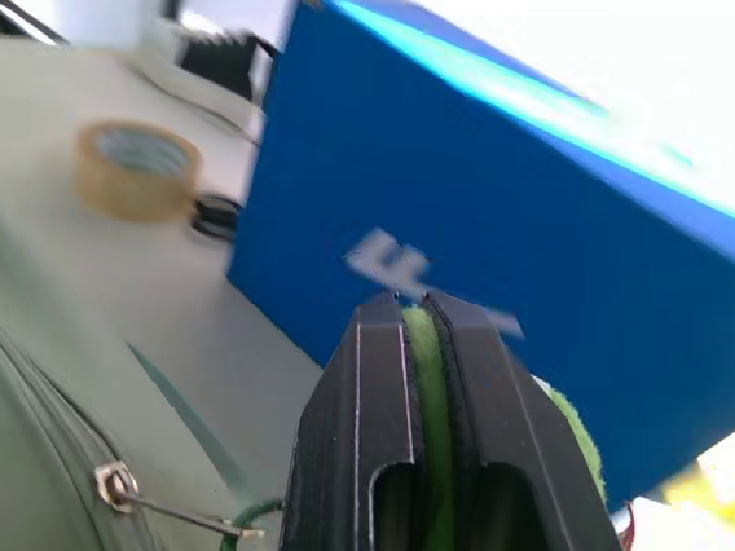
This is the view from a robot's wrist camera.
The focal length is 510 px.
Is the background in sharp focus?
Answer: No, the background is blurry.
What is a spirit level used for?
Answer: It is used to check whether a surface is perfectly horizontal or vertical.
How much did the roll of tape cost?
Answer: Can't tell from the photo
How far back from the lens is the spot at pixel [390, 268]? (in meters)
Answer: Around 0.265 m.
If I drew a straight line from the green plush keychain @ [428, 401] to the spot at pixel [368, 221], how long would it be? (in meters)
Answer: Roughly 0.198 m.
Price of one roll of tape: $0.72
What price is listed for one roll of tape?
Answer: $0.72
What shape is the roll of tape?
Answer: Round, like a ring
